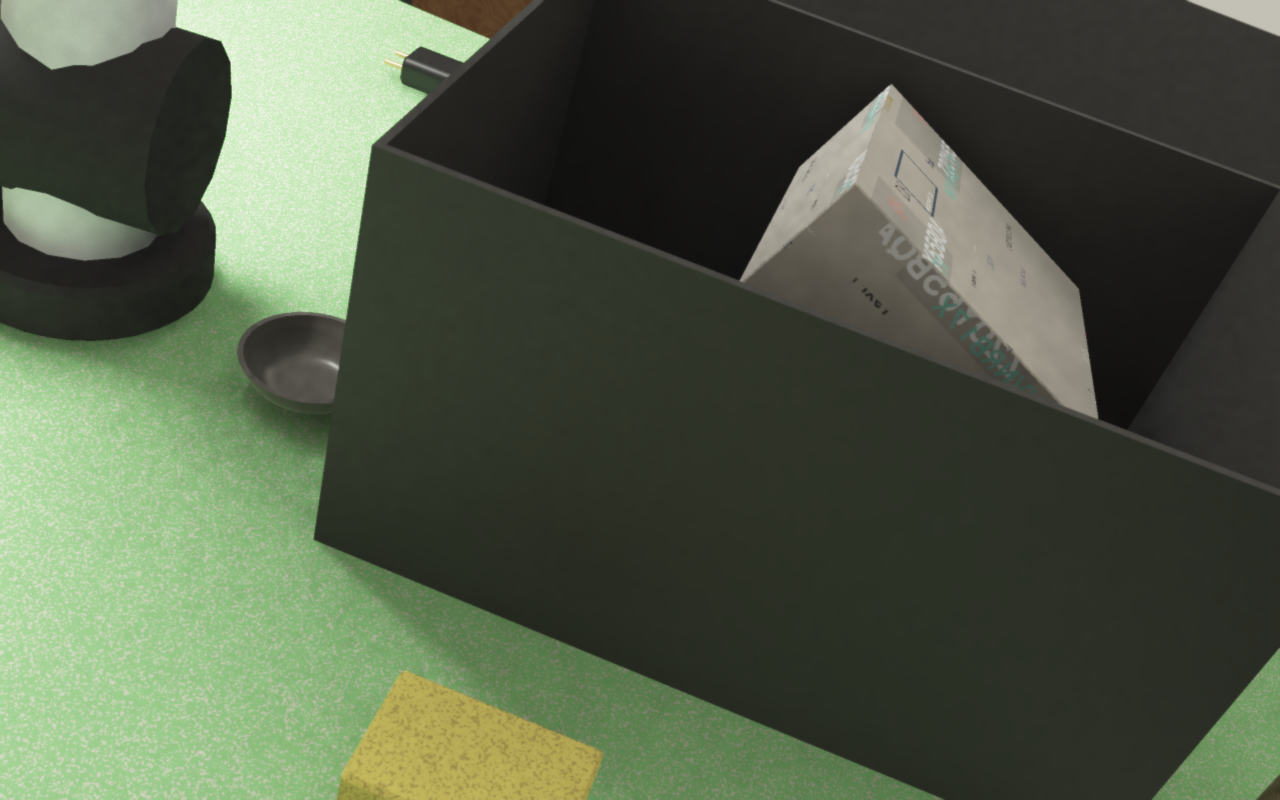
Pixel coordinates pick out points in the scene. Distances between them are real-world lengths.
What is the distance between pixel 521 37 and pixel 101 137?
0.210 meters

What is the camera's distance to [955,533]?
53.6cm

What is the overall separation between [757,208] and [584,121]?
0.118 meters

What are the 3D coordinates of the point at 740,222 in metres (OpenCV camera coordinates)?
(0.062, -0.109, 0.820)

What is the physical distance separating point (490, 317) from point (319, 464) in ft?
0.624

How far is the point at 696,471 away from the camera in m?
0.556

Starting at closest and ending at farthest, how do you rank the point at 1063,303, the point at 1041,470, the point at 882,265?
the point at 1041,470 < the point at 882,265 < the point at 1063,303

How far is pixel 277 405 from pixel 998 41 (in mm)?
3667

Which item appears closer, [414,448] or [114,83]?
[414,448]

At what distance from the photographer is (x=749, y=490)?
0.554 metres

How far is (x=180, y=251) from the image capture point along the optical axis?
73.6 centimetres

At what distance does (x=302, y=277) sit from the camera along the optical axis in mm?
804

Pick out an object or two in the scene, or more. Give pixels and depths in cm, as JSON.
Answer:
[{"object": "bowl", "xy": [294, 359], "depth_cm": 73.7}, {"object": "charger", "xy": [424, 68], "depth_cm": 100.6}]

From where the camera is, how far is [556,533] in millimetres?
598

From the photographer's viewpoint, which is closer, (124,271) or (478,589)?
(478,589)

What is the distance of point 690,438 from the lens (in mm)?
547

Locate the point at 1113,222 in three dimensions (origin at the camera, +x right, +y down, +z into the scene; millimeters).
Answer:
(268, -101, 754)

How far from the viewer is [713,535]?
1.878 feet
